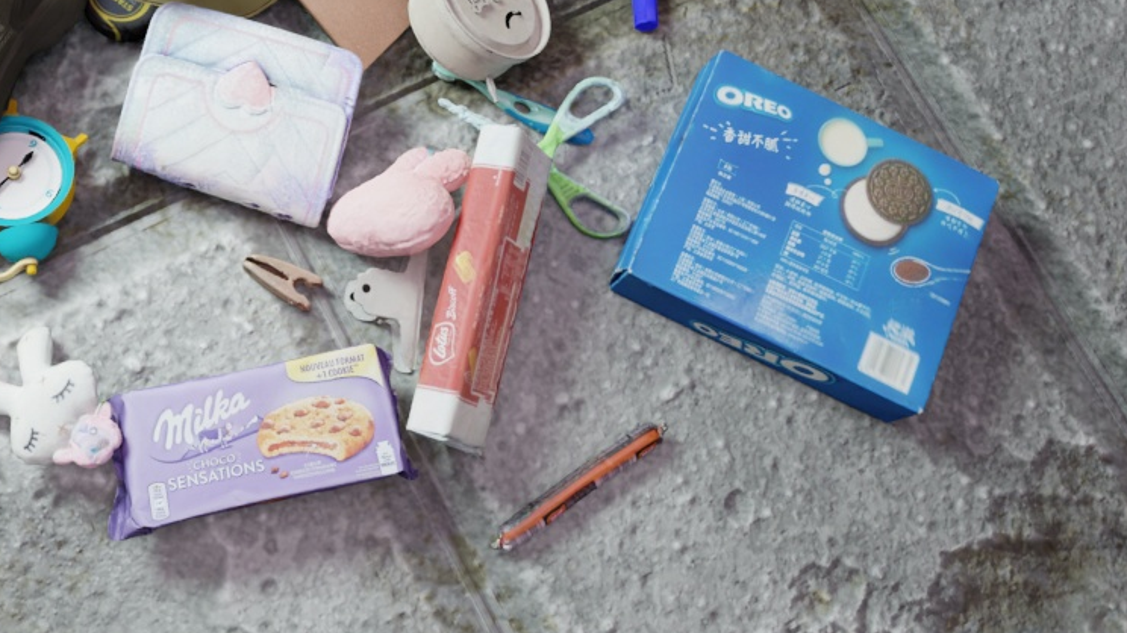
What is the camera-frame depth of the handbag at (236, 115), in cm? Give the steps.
Opposite edges: (130, 77), (345, 145)
Actual size parallel to the image plane ≈ 16.2 cm
Size in the image = √((345 − 130)² + (145 − 77)²) = 225 px
Focal length ≈ 1390 px
Depth = focal length × actual size ÷ size in the image = 1390 × 16.2 ÷ 225 = 100.1 cm
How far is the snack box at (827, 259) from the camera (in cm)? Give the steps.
Opposite edges: (655, 170), (958, 313)
Actual size parallel to the image plane ≈ 24.9 cm
Size in the image = √((958 − 655)² + (313 − 170)²) = 335 px
Depth = focal length × actual size ÷ size in the image = 1390 × 24.9 ÷ 335 = 103.3 cm
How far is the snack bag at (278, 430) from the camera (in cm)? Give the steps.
Opposite edges: (115, 467), (396, 404)
Actual size parallel to the image plane ≈ 19.5 cm
Size in the image = √((396 − 115)² + (467 − 404)²) = 288 px
Depth = focal length × actual size ÷ size in the image = 1390 × 19.5 ÷ 288 = 94.1 cm
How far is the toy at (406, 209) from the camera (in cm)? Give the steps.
Opposite edges: (340, 247), (470, 158)
Actual size parallel to the image plane ≈ 11.2 cm
Size in the image = √((470 − 340)² + (247 − 158)²) = 158 px
Depth = focal length × actual size ÷ size in the image = 1390 × 11.2 ÷ 158 = 98.5 cm
